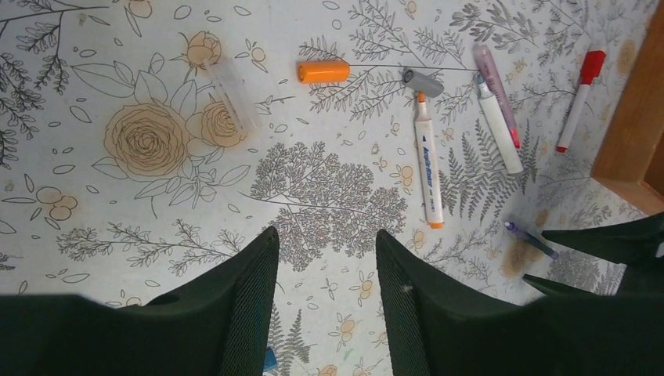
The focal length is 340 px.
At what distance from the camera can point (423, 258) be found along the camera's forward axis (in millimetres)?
296

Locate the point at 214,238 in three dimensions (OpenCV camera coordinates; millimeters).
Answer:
(-72, 29, 204)

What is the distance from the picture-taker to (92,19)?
0.154m

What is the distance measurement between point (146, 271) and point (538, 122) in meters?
0.359

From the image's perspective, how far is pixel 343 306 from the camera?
0.265 m

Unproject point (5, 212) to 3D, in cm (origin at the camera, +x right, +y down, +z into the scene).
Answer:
(-15.2, 1.0, 15.5)

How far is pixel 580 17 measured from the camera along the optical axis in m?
0.326

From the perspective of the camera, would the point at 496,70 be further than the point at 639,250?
No

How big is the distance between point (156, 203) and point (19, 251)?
6.3 centimetres

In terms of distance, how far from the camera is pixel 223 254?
20.9cm

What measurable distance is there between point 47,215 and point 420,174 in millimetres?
238

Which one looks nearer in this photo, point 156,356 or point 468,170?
point 156,356

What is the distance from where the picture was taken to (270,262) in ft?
0.415

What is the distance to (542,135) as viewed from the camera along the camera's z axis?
33.9cm

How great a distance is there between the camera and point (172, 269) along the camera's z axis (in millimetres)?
196

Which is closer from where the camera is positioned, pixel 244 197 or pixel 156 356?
pixel 156 356

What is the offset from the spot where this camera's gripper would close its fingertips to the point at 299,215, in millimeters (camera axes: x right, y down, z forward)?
(-21, -2, 79)

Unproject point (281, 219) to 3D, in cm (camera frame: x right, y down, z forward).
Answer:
(-3.4, 1.9, 22.2)

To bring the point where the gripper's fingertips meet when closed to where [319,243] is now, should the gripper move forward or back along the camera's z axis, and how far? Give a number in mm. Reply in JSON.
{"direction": "forward", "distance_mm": 92}

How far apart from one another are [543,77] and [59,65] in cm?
36.9

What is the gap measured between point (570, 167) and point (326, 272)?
315mm

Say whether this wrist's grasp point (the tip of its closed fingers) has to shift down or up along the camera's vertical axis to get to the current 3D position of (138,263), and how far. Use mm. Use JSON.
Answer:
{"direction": "down", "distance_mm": 22}

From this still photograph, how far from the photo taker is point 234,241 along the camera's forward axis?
0.691 feet

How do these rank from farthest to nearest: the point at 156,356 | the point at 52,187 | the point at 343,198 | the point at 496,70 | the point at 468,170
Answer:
the point at 468,170 → the point at 496,70 → the point at 343,198 → the point at 52,187 → the point at 156,356

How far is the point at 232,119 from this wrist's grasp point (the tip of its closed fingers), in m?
0.091

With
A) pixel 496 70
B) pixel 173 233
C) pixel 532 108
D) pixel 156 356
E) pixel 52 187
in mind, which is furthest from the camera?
pixel 532 108

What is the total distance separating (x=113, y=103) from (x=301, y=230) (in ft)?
0.425
